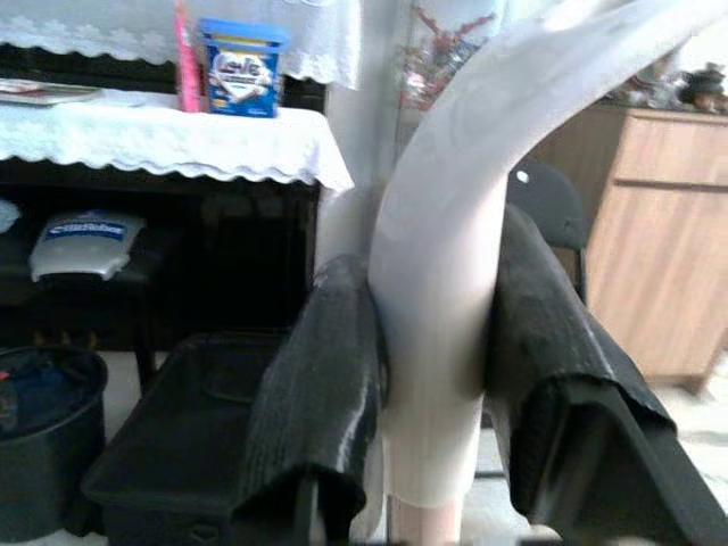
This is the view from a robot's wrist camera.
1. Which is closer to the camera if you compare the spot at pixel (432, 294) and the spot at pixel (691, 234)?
spot at pixel (432, 294)
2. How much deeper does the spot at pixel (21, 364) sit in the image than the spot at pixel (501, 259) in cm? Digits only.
79.0
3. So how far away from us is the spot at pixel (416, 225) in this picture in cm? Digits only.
6.6
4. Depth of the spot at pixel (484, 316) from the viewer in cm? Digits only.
7.2
